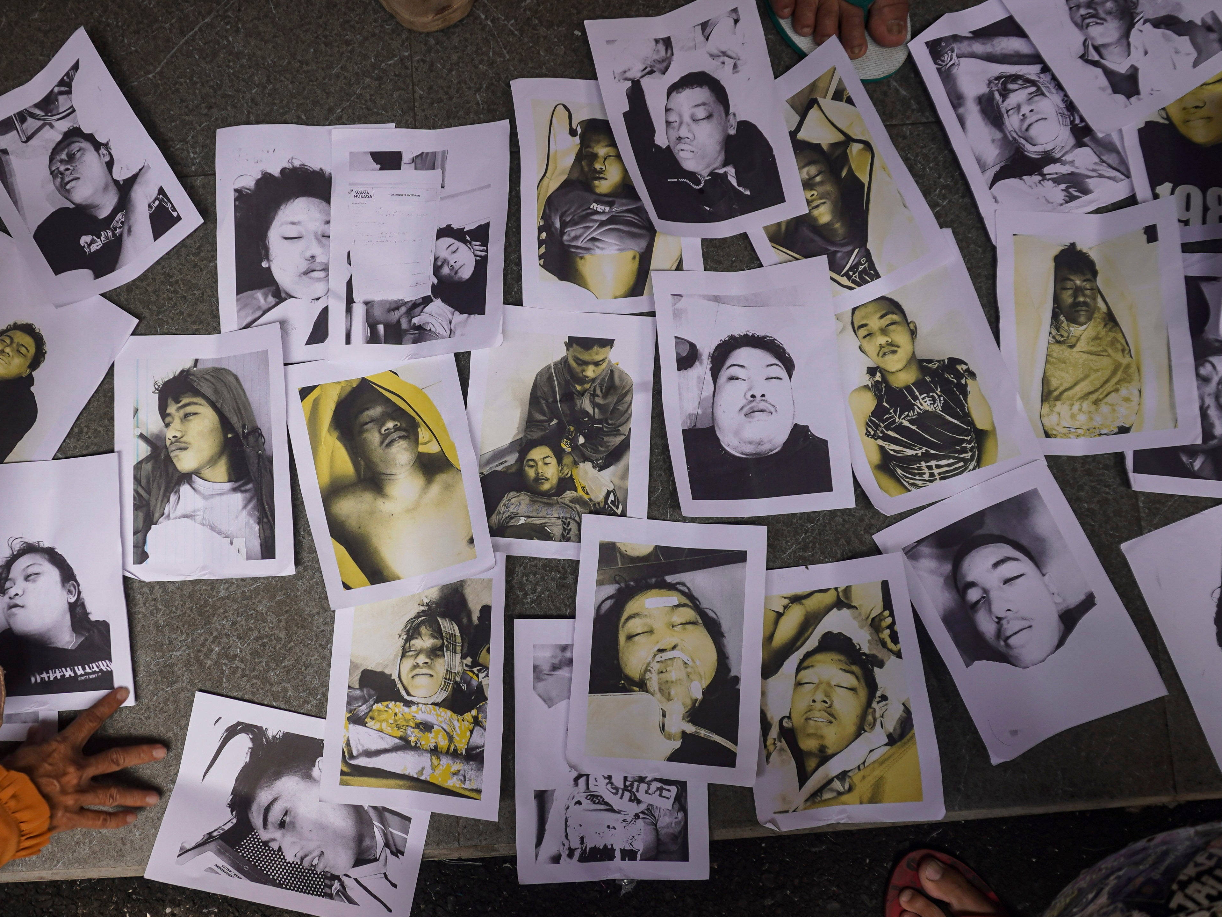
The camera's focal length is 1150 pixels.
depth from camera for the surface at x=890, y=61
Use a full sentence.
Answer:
The image puts the surface at x=890, y=61 at a depth of 1049 millimetres.
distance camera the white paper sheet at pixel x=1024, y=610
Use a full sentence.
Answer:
The image puts the white paper sheet at pixel x=1024, y=610 at a depth of 1012 millimetres.
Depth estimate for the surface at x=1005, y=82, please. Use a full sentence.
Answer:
In camera coordinates, the surface at x=1005, y=82 has a depth of 1044 millimetres.
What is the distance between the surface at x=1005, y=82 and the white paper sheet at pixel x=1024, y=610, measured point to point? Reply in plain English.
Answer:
Straight-line distance, the surface at x=1005, y=82 to the white paper sheet at pixel x=1024, y=610: 473 millimetres.
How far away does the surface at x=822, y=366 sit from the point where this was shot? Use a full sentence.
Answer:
The surface at x=822, y=366 appears at a camera distance of 1025 millimetres.
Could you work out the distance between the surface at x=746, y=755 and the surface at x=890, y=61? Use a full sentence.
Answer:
From the surface at x=746, y=755 to the surface at x=890, y=61 it is 637 millimetres.
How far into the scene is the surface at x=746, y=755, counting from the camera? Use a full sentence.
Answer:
The z-distance from the camera to the surface at x=746, y=755 is 1014 millimetres.
